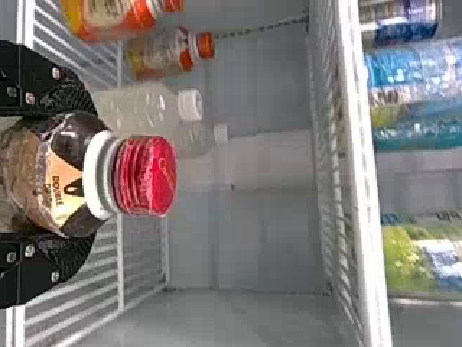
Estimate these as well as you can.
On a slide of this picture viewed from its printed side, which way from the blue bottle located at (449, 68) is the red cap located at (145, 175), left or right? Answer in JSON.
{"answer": "left"}

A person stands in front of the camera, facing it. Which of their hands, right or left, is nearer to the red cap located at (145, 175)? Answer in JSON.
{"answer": "right"}

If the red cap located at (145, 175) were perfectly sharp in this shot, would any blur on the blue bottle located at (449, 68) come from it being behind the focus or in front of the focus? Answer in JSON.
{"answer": "behind the focus"}

